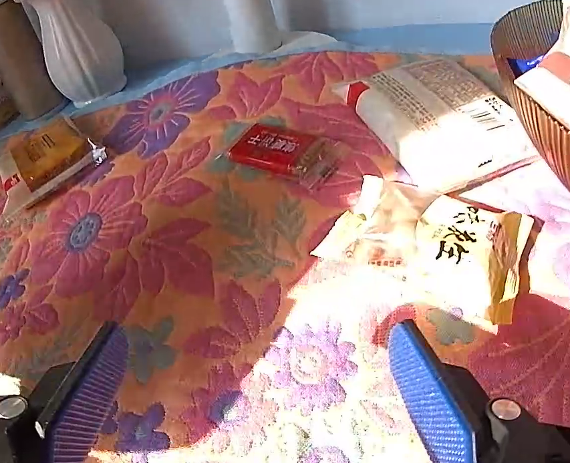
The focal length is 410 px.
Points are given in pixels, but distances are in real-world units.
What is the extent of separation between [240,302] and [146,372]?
5.9 centimetres

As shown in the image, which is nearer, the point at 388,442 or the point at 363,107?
the point at 388,442

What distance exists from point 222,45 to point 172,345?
40.5cm

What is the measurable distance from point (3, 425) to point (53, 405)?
0.012m

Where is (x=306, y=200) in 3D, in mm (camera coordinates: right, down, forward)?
(13, -18, 245)

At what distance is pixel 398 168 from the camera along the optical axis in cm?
24.8

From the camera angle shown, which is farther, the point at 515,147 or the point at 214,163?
the point at 214,163

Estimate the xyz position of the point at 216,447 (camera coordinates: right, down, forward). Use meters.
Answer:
(-0.027, 0.090, 0.153)

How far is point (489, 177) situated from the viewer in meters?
0.226

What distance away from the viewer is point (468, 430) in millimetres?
69

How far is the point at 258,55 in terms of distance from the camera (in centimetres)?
35.7

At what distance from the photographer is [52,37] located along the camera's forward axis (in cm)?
38.1

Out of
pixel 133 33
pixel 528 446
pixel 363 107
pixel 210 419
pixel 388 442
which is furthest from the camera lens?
pixel 133 33

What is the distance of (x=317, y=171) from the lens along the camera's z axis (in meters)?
0.255

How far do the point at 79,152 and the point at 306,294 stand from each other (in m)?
0.244

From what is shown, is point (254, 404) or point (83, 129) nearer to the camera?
point (254, 404)

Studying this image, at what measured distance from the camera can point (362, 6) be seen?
421 mm

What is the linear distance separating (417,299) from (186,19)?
438mm

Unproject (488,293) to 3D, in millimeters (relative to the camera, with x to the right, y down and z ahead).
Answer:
(85, 26, 155)

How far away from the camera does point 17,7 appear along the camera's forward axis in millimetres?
375

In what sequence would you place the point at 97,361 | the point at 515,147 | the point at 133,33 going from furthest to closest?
1. the point at 133,33
2. the point at 515,147
3. the point at 97,361

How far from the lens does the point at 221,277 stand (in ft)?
0.710
